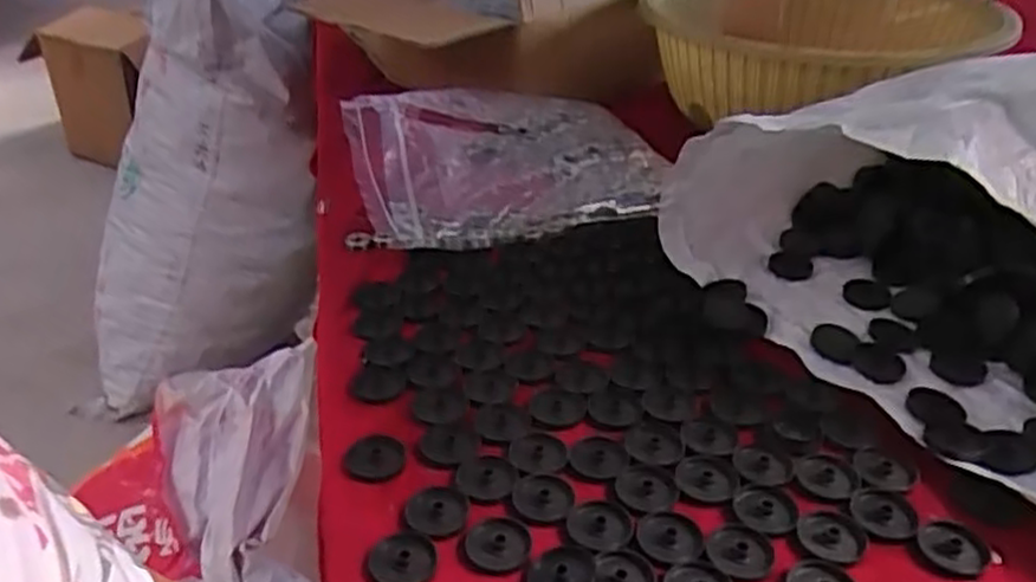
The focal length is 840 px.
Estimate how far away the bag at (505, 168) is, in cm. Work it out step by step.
Edges: (353, 175), (667, 160)
Physical span ≈ 28.6 cm
Span in pixels = √((667 − 353)² + (175 − 160)²) = 314 px
Distance = focal length × physical span / span in pixels = 840 × 28.6 / 314 = 76.5 cm
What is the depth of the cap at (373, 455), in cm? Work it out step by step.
Edges: (342, 458), (405, 458)
Physical span ≈ 3.5 cm
Span in pixels = 405 − 342 = 63 px
Distance = focal length × physical span / span in pixels = 840 × 3.5 / 63 = 46.7 cm
